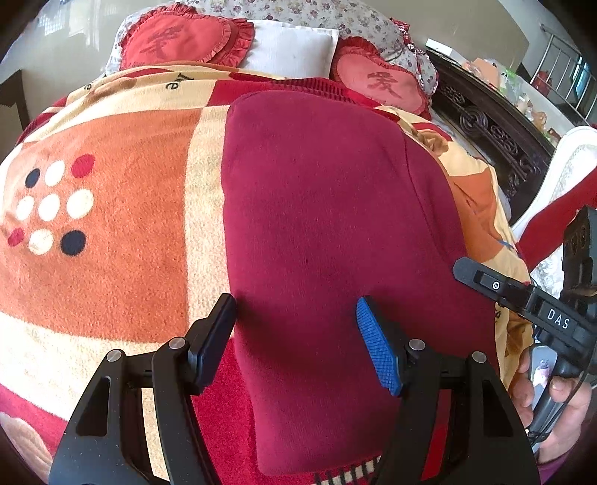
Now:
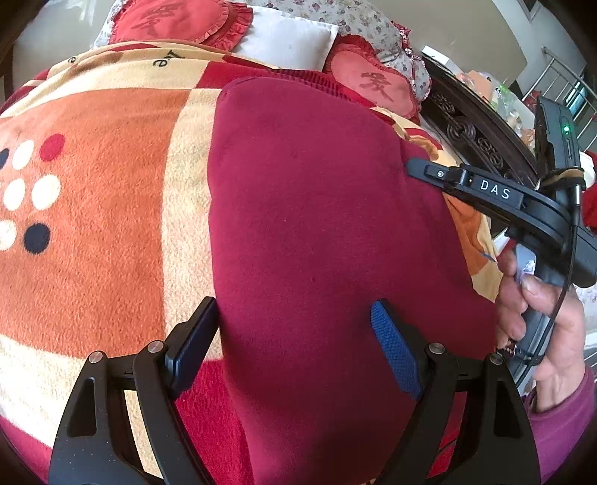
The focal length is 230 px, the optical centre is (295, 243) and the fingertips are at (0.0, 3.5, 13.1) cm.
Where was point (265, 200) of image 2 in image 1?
[268, 201]
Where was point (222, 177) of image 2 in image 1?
[233, 182]
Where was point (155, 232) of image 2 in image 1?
[179, 232]
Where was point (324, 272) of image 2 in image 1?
[322, 263]
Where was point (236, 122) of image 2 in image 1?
[244, 134]
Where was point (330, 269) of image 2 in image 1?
[327, 260]
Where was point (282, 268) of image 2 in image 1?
[284, 259]
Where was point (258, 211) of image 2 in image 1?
[262, 211]
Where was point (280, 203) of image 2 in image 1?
[280, 203]
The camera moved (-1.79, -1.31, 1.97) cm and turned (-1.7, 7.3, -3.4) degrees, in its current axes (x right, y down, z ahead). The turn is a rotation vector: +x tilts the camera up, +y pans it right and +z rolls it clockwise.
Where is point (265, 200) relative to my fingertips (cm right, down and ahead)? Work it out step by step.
Same point in image 1: (268, 201)
Lens distortion: small
Corrected for the turn = (268, 201) rotated by (1.7, -7.3, 3.4) degrees = (240, 190)
Parallax in x = 240 - 265 = -25 px
Pixels from centre = 240 - 295 = -55 px
Depth = (focal length * move right - pixels from centre * move ahead) / parallax = (230 * (-1.79) - (-55) * 1.97) / (-25) = (-411.7 - (-108.35)) / (-25) = -303.35 / (-25) = 12.1 cm
Right of the camera = (x - centre x) * depth / focal length = (265 - 295) * 12.1 / 230 = -1.6 cm
Down from the camera = (y - centre y) * depth / focal length = (200 - 243) * 12.1 / 230 = -2.3 cm
Offset = (right, down, depth) - fingertips = (-1.6, -2.3, 12.1) - (0.0, 3.5, 13.1) = (-1.6, -5.8, -1.0) cm
Between the fingers? no
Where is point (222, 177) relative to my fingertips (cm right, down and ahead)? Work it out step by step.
Same point in image 1: (233, 182)
Lens distortion: small
Corrected for the turn = (233, 182) rotated by (1.7, -7.3, 3.4) degrees = (204, 167)
Parallax in x = 204 - 222 = -18 px
Pixels from centre = 204 - 295 = -91 px
Depth = (focal length * move right - pixels from centre * move ahead) / parallax = (230 * (-1.79) - (-91) * 1.97) / (-18) = (-411.7 - (-179.27)) / (-18) = -232.43 / (-18) = 12.9 cm
Right of the camera ≈ -4.4 cm
Down from the camera ≈ -3.9 cm
Offset = (right, down, depth) - fingertips = (-4.4, -3.9, 12.9) - (0.0, 3.5, 13.1) = (-4.4, -7.4, -0.2) cm
Between the fingers? no
